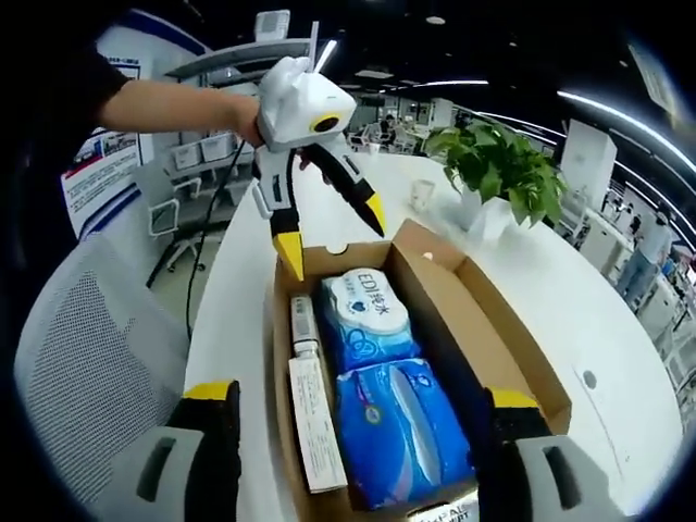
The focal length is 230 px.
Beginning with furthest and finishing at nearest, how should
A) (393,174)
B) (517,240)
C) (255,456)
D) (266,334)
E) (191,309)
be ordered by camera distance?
1. (191,309)
2. (393,174)
3. (517,240)
4. (266,334)
5. (255,456)

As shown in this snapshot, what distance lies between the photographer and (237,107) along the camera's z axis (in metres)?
0.165

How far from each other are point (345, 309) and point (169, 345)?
25.0 centimetres

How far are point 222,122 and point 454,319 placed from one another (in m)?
0.334

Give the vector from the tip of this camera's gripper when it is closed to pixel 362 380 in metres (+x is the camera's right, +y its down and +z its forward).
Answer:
(-0.008, 0.033, 0.061)

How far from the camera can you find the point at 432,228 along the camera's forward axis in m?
0.549

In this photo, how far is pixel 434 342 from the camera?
0.707ft

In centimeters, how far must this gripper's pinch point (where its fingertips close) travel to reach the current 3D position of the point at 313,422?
7.3

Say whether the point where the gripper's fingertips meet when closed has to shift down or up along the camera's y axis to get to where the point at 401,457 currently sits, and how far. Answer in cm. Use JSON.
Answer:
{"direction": "down", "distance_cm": 7.8}

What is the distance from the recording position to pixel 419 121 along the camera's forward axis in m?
5.218

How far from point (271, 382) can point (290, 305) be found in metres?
0.107

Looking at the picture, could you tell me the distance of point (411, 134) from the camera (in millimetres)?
4533

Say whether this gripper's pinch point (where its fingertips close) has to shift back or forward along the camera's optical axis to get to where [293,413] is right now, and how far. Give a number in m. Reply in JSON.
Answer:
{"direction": "forward", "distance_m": 0.034}

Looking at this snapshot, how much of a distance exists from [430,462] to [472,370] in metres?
0.084

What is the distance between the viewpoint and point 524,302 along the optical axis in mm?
361

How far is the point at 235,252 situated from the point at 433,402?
432mm

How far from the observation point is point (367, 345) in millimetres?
217

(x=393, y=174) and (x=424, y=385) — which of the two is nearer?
(x=424, y=385)

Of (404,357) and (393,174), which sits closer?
(404,357)

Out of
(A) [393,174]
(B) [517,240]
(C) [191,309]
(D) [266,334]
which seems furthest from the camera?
(C) [191,309]

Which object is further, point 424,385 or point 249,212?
point 249,212

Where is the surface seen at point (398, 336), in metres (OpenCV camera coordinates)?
(0.040, 0.058, 0.226)

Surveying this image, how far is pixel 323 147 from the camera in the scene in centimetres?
20.2

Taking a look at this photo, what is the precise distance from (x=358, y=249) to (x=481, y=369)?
0.206 m

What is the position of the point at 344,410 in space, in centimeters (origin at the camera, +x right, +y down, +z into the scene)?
(-1.3, 11.8, 18.3)

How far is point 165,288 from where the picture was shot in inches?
52.05

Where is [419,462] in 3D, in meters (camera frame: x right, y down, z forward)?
(0.045, 0.138, 0.128)
